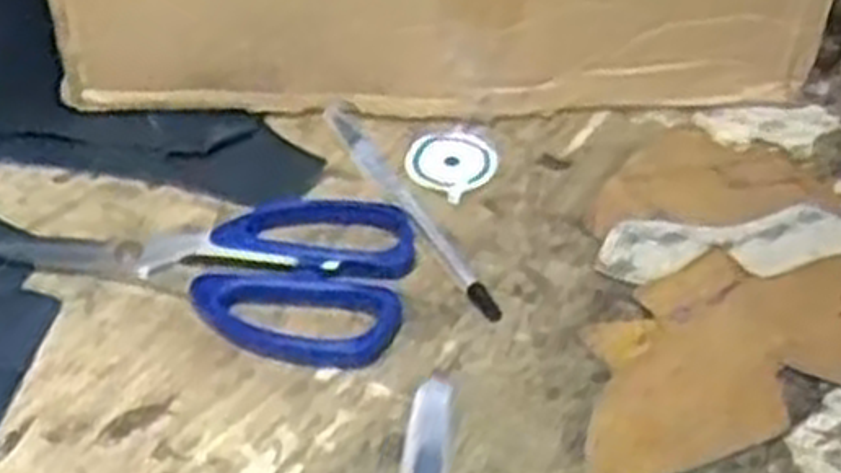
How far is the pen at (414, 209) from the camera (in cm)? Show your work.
Edge pixels: (330, 107), (496, 323)
Real size parallel to the image plane ≈ 11.4 cm
Apparent size = √((496 − 330)² + (323 − 107)²) = 272 px
Focal length ≈ 1270 px
Depth = focal length × real size ÷ apparent size = 1270 × 11.4 ÷ 272 = 53.2 cm
